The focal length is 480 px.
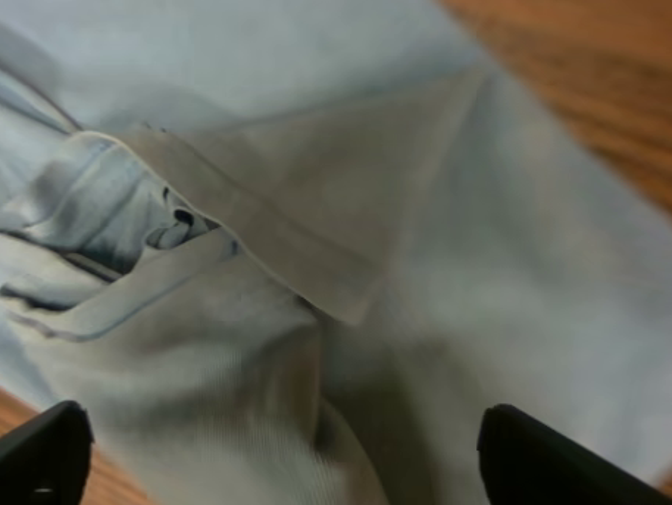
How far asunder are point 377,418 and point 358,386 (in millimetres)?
13

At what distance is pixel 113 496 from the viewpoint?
0.543 feet

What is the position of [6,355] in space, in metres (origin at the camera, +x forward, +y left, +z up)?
(0.153, 0.114, -0.036)

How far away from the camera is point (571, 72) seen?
142 mm

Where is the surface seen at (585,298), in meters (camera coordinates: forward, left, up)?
(0.154, -0.076, -0.014)

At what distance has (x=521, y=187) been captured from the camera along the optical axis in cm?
14.8

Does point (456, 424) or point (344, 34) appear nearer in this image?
point (344, 34)

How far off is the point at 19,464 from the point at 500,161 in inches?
5.42

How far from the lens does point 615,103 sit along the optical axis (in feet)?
0.473

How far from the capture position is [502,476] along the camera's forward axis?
0.295 ft

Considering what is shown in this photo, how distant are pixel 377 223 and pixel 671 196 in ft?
0.278

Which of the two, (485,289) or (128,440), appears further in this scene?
(485,289)

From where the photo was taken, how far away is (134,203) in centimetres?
14.0

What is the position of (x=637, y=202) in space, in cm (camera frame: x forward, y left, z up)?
(14.9, -8.7, 1.5)

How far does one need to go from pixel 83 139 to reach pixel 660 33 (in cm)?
16.6

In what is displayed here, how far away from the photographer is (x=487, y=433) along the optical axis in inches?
3.77

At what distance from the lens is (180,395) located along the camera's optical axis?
0.414 ft

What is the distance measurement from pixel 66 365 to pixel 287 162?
88 mm

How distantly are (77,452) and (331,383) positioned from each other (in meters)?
0.086

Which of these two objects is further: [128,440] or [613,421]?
[613,421]

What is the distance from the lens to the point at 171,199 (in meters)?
0.138
